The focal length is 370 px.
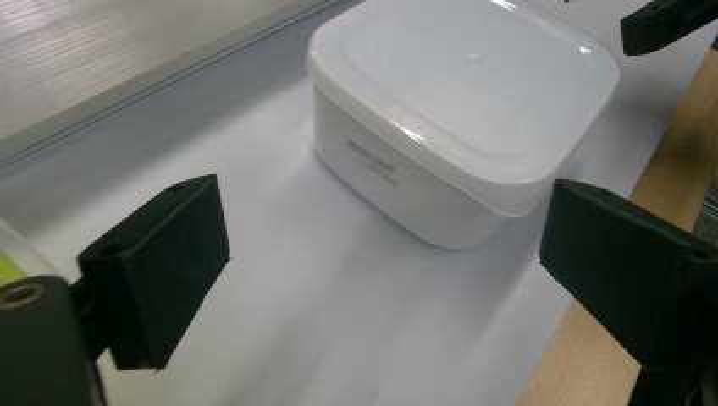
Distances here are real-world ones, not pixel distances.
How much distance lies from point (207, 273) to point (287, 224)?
8.6 centimetres

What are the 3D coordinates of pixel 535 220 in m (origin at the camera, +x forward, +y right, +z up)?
(0.197, 0.095, -0.009)

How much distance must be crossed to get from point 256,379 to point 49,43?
211 millimetres

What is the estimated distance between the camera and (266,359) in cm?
14.3

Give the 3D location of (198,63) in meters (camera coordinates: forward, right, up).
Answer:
(0.216, -0.095, 0.083)

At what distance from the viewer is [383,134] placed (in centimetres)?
13.5

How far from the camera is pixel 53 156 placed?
179mm

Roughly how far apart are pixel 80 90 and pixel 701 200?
1.161ft

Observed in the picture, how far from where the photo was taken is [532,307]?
16.9cm

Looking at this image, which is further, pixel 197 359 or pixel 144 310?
pixel 197 359

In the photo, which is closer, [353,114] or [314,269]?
[353,114]

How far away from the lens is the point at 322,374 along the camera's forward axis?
5.60 inches

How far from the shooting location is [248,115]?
0.210 metres

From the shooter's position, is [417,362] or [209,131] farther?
[209,131]

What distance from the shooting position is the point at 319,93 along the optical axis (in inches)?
6.19

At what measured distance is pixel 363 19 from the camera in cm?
16.3

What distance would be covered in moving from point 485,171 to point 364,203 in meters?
0.077
